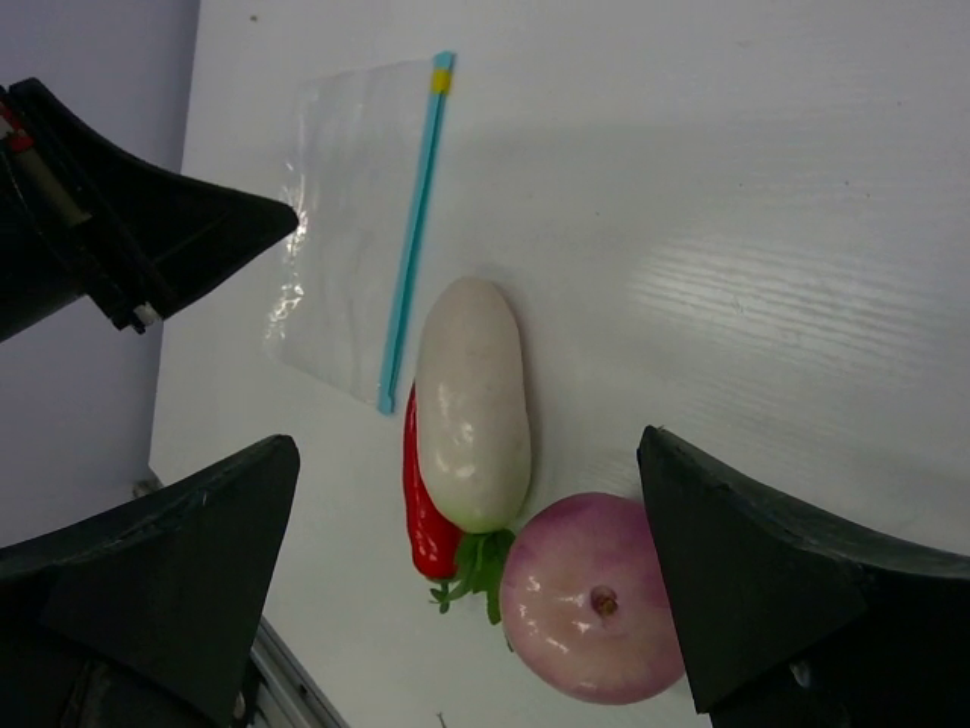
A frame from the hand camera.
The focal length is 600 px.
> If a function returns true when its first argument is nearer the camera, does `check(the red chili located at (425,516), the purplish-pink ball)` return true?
No.
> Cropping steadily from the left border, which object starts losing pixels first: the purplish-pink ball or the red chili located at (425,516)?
The red chili.
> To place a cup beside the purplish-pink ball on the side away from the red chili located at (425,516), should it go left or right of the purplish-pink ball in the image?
Right.
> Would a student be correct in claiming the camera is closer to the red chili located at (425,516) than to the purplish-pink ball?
No.
